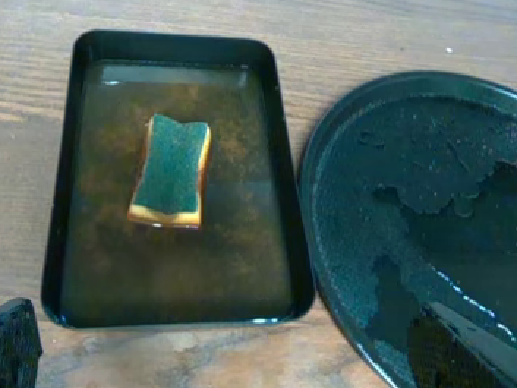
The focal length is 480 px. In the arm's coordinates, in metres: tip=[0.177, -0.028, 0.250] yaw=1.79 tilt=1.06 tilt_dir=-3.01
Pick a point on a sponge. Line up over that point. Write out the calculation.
Sponge: at (173, 169)
Going straight down, the gripper lands: below the picture
Gap right in the picture ≈ -0.006 m
Gap up in the picture ≈ 0.182 m
Picture right, in the arm's axes = (cos(yaw), sin(yaw)) = (cos(1.79), sin(1.79)) = (-0.217, 0.976)
Picture up, in the arm's axes = (-sin(yaw), cos(yaw)) = (-0.976, -0.217)
Move = gap right · picture right + gap up · picture up = -0.006 · (-0.217, 0.976) + 0.182 · (-0.976, -0.217) = (-0.176, -0.045) m
Target = tip + move = (0.177, -0.028) + (-0.176, -0.045) = (0.001, -0.073) m
Distance to move = √((-0.176)² + (-0.045)²) = 0.182 m
Lined up to begin with (within 0.02 m)? 0.182 ≥ 0.02, so no
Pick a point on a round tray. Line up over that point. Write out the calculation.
Round tray: at (514, 245)
Going straight down, the gripper lands: below the picture
Gap right in the picture ≈ 0.302 m
Gap up in the picture ≈ 0.148 m
Picture right, in the arm's axes = (cos(yaw), sin(yaw)) = (cos(1.79), sin(1.79)) = (-0.217, 0.976)
Picture up, in the arm's axes = (-sin(yaw), cos(yaw)) = (-0.976, -0.217)
Move = gap right · picture right + gap up · picture up = 0.302 · (-0.217, 0.976) + 0.148 · (-0.976, -0.217) = (-0.210, 0.263) m
Target = tip + move = (0.177, -0.028) + (-0.210, 0.263) = (-0.033, 0.235) m
Distance to move = √((-0.210)² + 0.263²) = 0.337 m
Lined up to begin with (within 0.02 m)? 0.337 ≥ 0.02, so no
